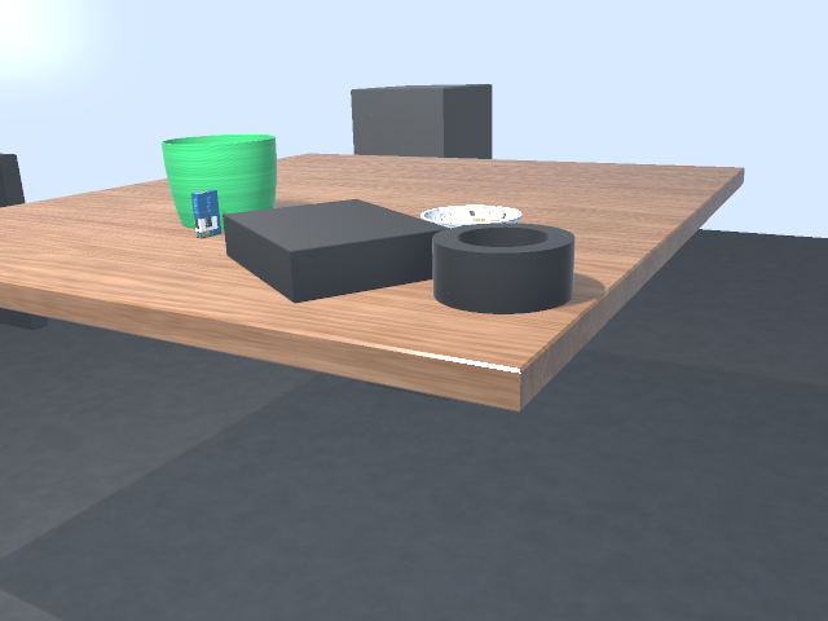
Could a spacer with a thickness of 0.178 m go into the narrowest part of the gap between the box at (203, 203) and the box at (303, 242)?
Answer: no
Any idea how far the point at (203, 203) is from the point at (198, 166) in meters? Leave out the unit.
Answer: 0.053
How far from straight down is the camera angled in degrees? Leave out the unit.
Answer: 72
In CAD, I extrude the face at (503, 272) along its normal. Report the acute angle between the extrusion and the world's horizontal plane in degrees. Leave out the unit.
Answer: 0
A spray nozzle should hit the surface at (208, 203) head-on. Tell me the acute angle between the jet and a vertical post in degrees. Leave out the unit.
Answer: 90
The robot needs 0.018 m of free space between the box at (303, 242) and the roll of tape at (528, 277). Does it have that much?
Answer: no
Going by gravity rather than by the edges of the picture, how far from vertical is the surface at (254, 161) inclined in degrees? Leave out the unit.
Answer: 2
